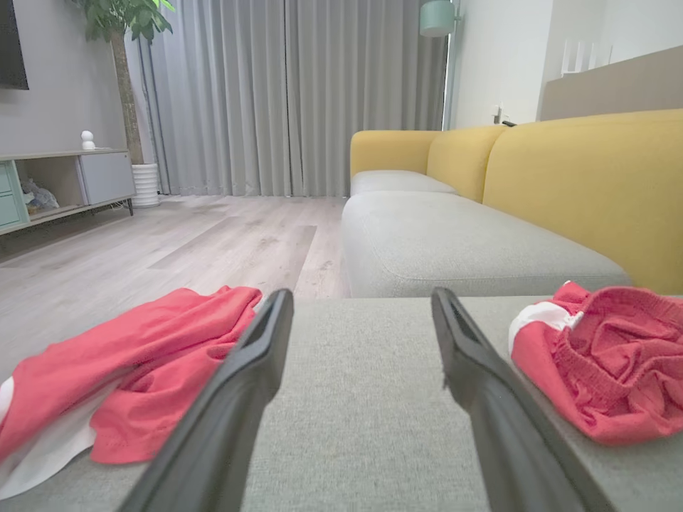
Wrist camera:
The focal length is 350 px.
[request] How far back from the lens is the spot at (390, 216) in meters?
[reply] 1.077m
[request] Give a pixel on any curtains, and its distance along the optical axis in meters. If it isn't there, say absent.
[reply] (274, 93), 3.487m
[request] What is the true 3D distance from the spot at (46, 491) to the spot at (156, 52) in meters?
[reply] 4.111m
